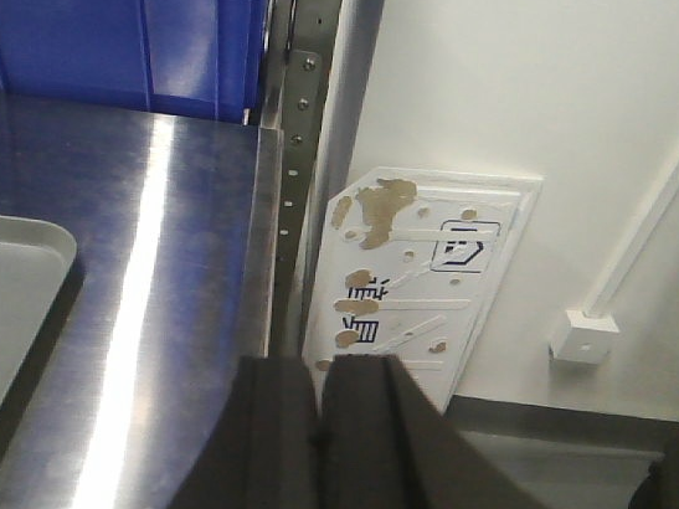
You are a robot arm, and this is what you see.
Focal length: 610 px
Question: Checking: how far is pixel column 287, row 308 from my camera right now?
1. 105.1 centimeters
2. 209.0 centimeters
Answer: 1

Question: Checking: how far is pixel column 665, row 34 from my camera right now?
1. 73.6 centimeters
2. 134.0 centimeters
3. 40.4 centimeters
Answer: 1

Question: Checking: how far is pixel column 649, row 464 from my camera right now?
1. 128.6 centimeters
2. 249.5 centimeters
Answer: 1

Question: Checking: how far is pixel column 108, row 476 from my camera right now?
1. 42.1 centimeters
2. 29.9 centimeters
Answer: 2

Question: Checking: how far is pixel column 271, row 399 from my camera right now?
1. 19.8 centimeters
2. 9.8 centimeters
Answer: 2

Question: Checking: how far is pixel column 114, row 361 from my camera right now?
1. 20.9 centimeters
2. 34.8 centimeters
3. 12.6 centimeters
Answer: 2

